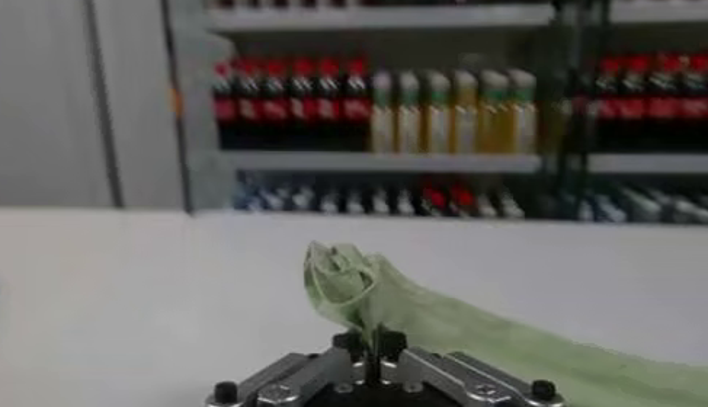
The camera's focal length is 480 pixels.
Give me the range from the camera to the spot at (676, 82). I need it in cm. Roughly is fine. Its depth is about 122 cm.
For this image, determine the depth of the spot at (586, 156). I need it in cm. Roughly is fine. I'd estimate 118 cm.
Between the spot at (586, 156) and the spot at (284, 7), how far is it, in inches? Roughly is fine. Somewhere around 33 in.
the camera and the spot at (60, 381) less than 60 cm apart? Yes
